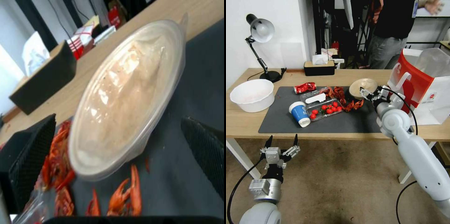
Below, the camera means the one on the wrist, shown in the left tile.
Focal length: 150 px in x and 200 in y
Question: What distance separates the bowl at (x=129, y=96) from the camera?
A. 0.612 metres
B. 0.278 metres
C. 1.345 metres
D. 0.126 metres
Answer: B. 0.278 metres

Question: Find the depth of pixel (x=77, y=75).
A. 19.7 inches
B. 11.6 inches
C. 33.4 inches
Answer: A. 19.7 inches

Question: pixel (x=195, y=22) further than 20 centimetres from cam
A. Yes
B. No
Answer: A. Yes

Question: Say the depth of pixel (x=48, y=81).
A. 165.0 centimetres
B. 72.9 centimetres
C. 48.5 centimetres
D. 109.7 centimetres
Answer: C. 48.5 centimetres

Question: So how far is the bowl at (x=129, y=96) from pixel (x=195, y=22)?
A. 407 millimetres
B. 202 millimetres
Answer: B. 202 millimetres

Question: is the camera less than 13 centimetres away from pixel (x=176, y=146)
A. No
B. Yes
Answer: A. No

